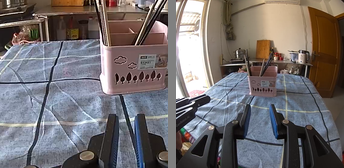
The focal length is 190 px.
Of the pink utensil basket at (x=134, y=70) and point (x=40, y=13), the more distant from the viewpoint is point (x=40, y=13).
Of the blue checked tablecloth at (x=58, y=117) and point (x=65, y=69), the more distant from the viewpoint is point (x=65, y=69).
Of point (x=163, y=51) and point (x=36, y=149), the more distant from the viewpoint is point (x=163, y=51).
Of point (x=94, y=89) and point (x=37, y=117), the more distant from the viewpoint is point (x=94, y=89).
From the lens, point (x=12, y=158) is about 10.4 in away.
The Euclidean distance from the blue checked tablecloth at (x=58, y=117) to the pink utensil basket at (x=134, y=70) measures 7.2 in.
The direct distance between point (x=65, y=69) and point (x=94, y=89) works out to 5.0 in.
